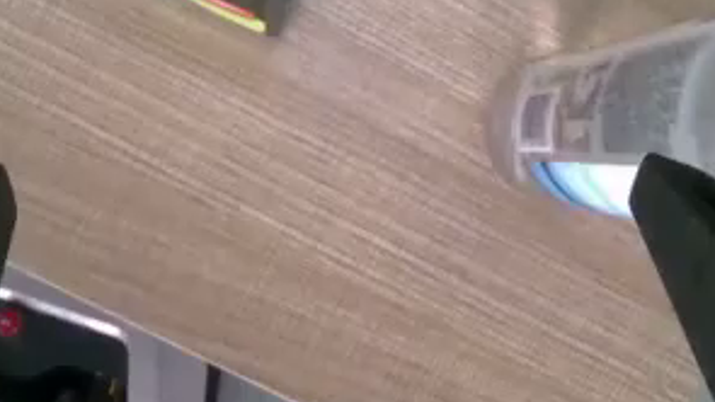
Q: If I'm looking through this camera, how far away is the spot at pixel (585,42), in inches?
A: Roughly 13.4 inches.
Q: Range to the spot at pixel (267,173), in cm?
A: Looks like 32.6 centimeters.
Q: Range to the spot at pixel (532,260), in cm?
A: Approximately 34.4 centimeters.
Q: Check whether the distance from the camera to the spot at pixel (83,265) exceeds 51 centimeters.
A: No
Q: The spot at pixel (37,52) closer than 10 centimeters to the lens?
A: No
